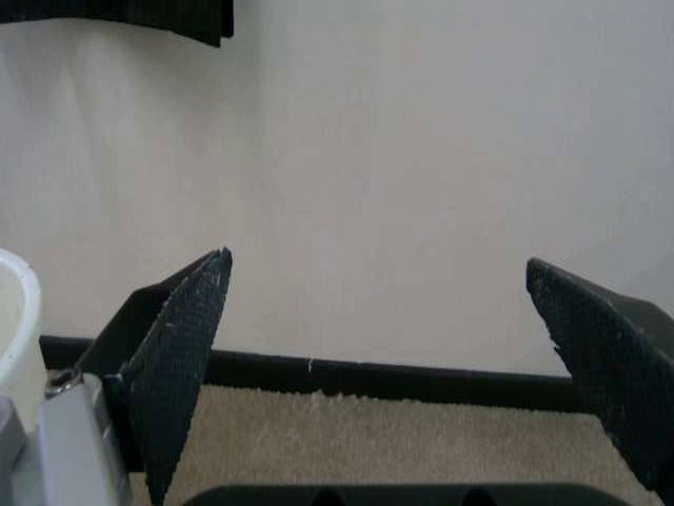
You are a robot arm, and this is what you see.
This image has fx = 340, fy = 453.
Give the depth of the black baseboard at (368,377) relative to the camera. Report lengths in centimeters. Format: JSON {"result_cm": 55.2}
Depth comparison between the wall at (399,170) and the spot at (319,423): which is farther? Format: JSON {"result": "spot at (319,423)"}
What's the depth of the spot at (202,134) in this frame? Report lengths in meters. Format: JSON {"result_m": 0.419}
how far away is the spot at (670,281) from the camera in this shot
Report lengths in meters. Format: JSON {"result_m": 0.482}
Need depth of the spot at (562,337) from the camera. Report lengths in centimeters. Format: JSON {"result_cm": 10.3}
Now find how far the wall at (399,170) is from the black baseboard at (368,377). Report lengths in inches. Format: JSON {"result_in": 10.3}
